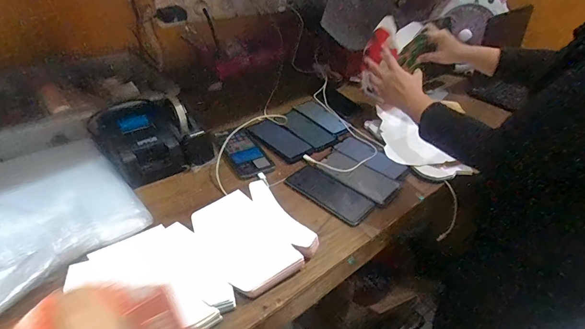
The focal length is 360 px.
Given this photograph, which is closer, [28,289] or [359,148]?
[28,289]

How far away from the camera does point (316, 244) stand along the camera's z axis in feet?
1.769

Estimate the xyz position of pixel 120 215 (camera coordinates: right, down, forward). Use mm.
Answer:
(-277, 82, 570)

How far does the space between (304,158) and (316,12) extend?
16.96 inches

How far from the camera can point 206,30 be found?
86.9 cm

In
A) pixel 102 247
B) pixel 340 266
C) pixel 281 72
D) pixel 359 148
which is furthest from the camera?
pixel 281 72

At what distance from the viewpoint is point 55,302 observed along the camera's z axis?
234 millimetres

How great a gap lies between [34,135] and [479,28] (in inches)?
47.84

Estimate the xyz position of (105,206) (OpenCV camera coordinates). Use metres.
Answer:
(-0.307, 0.070, 0.584)

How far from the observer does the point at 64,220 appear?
21.83 inches

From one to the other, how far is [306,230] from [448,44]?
57.0cm

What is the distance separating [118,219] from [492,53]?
0.793 m

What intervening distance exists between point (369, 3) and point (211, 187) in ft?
2.015

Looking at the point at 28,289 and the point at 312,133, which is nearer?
the point at 28,289

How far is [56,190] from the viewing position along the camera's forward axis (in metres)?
0.597

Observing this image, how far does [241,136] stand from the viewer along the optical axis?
2.537 ft

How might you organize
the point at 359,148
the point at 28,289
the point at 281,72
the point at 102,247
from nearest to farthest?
the point at 28,289
the point at 102,247
the point at 359,148
the point at 281,72

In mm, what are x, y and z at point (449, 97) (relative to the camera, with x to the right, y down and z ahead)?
(453, -193, 1027)

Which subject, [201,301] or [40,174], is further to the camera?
[40,174]

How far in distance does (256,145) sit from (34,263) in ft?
1.400

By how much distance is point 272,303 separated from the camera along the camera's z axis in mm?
488

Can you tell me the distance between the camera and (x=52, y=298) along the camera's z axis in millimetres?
233

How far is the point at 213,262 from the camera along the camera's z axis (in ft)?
1.696
